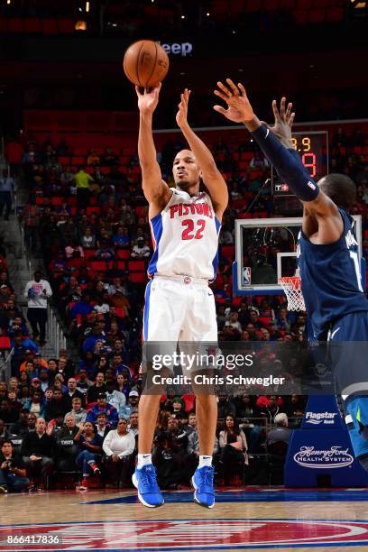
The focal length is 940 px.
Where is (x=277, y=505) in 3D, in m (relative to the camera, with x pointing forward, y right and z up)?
(11.49, 1.14, -2.81)

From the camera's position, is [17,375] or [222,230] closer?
[17,375]

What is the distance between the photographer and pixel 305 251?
19.2 feet

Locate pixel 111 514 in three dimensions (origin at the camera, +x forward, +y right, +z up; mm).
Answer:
(10477, -809, -2658)

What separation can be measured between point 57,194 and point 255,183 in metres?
5.46

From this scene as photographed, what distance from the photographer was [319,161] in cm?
1429

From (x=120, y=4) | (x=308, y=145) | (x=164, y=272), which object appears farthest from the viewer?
(x=120, y=4)

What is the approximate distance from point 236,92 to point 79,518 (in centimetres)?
550

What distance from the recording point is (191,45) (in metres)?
25.4

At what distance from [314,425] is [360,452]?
30.5 ft

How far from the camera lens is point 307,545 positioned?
6.79m

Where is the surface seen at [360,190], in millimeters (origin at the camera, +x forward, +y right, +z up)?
(24484, 4592, 2220)

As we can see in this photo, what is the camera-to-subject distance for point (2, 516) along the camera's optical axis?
412 inches

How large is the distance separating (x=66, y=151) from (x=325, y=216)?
75.4 feet

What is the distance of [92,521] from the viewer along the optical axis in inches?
368

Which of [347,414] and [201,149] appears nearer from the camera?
[347,414]

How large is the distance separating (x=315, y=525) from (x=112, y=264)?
1488 centimetres

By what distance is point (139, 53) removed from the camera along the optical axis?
7.39 metres

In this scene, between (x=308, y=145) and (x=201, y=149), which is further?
(x=308, y=145)

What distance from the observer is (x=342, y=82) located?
2859 centimetres

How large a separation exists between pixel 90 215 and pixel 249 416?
10001 mm

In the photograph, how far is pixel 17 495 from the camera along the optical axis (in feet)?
48.1

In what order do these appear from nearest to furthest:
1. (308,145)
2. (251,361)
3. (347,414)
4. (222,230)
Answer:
(347,414), (308,145), (251,361), (222,230)
